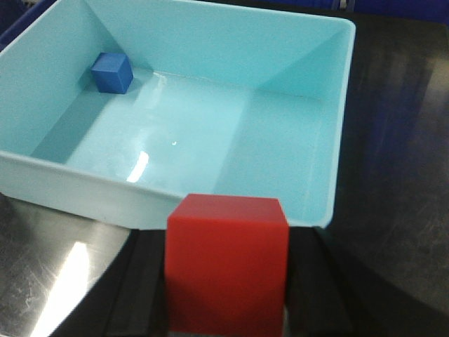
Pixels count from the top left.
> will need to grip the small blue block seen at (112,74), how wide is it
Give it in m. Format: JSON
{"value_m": 0.049}
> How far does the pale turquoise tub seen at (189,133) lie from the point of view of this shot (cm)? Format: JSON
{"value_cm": 39.6}
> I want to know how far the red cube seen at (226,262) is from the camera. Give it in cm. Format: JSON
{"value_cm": 9.4}
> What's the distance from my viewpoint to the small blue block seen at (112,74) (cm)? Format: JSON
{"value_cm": 41.6}
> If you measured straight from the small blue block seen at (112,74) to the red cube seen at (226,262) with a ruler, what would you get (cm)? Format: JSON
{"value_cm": 37.2}
